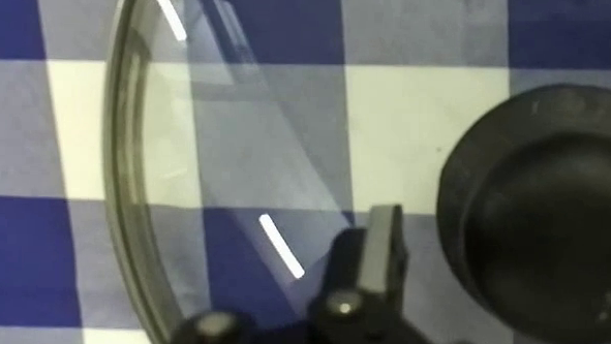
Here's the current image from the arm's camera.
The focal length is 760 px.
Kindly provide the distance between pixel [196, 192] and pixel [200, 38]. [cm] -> 4.4 cm
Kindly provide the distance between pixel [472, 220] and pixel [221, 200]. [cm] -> 8.7 cm
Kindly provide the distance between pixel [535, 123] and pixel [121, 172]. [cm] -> 12.1 cm
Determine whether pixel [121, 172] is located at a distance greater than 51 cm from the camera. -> no
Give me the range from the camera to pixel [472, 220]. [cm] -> 16.1 cm
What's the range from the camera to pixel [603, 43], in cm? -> 18.3 cm
